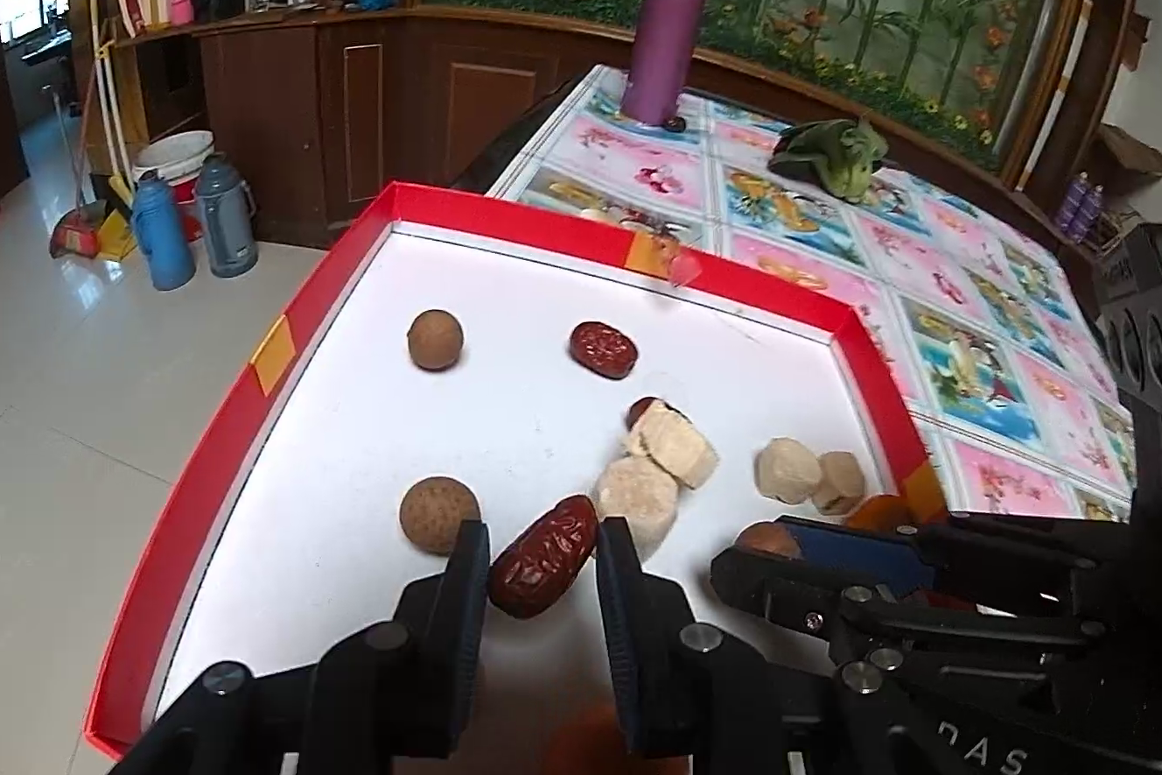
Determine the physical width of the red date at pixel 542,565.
Roughly 1.5 centimeters.
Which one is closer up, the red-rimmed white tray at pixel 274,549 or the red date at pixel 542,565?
The red date.
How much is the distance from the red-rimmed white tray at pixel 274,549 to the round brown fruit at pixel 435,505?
Roughly 5.2 centimeters.
